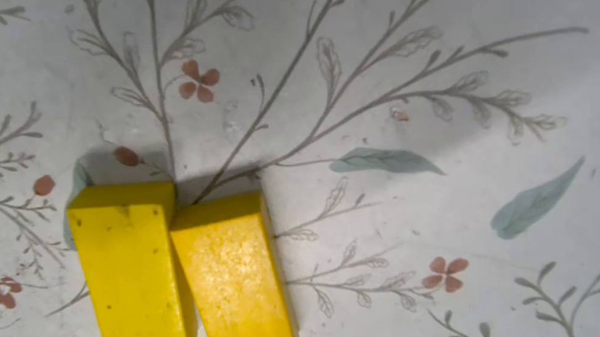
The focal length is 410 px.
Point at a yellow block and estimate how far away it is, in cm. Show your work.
Pixel: (223, 237)
Edge pixels: (194, 298), (280, 277)
Span in pixels = sqrt((280 - 194)**2 + (298 - 277)**2) = 89 px
Real span ~ 2.9 cm
Depth = focal length * real span / span in pixels = 410 * 2.9 / 89 = 13.4 cm
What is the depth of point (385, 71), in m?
0.117
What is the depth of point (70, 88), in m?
0.123
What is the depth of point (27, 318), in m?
0.159
